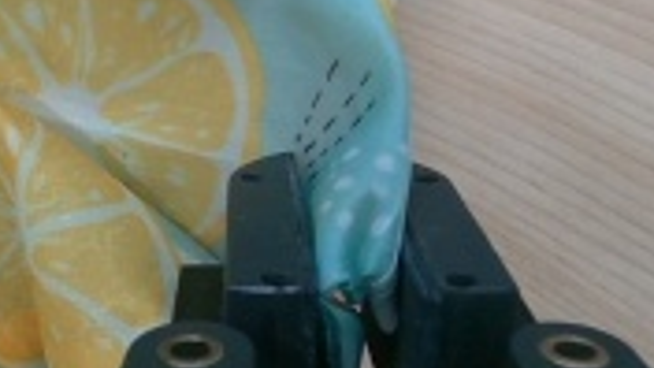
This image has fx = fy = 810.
sensor-to-surface at column 473, row 24 distance	21.4 centimeters
measured distance the surface at column 626, row 157 to the surface at column 544, row 35	4.2 centimeters
nearer item, the surface at column 544, row 35 vs the surface at column 652, row 239	The surface at column 652, row 239
camera range to the surface at column 462, row 79	20.2 centimeters
the surface at column 626, row 157 distance from lens	18.9 centimeters
the surface at column 477, row 83 camera depth	20.1 centimeters
